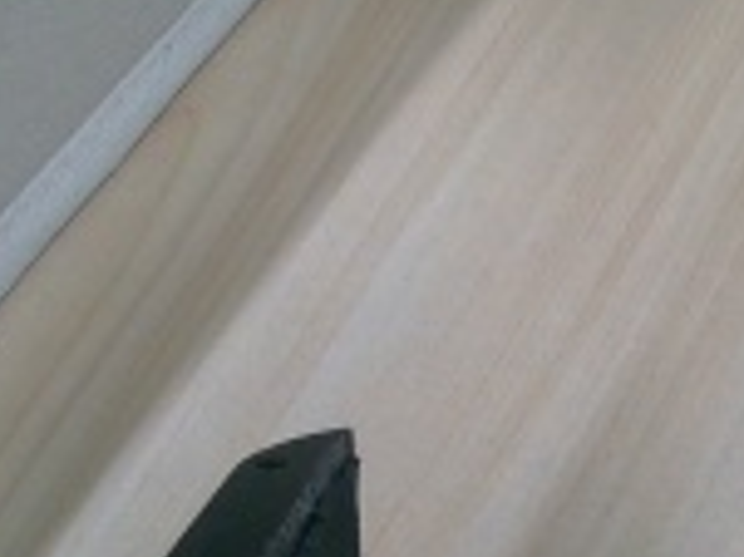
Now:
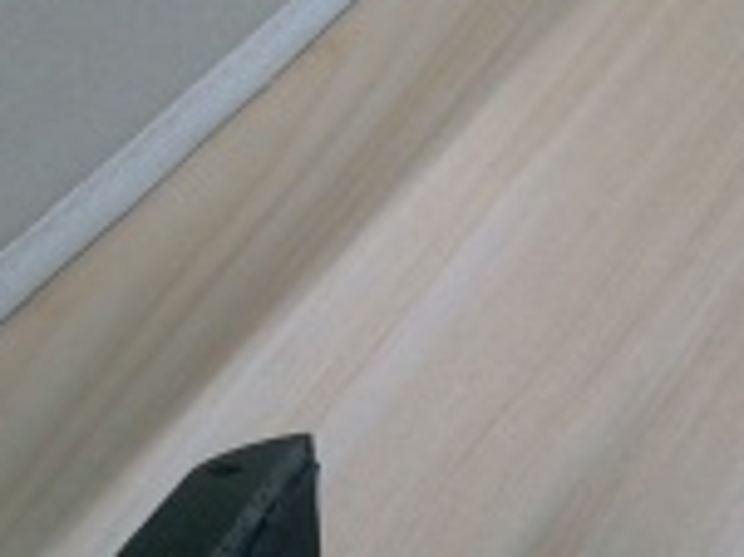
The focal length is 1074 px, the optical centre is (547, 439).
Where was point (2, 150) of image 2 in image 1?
out of view
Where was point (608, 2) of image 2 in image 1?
[495, 18]
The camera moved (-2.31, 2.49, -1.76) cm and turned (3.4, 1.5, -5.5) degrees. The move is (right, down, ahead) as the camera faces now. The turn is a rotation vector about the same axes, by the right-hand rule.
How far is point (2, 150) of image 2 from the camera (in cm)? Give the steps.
Same point in image 1: out of view, so can't triangulate
Depth by eye ≈ 16.5 cm
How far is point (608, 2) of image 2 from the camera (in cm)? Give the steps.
Same point in image 1: (495, 18)
Lens distortion: small
Corrected for the turn = (495, 18) rotated by (-3.4, -1.5, 5.5) degrees = (505, 85)
Disparity in x = 505 - 608 = -103 px
Pixels from centre = 505 - 547 = -42 px
Depth = (focal length * move right - pixels from centre * move ahead) / disparity = (1074 * (-2.31) - (-42) * (-1.76)) / (-103) = (-2480.94 - 73.92) / (-103) = -2554.86 / (-103) = 24.8 cm
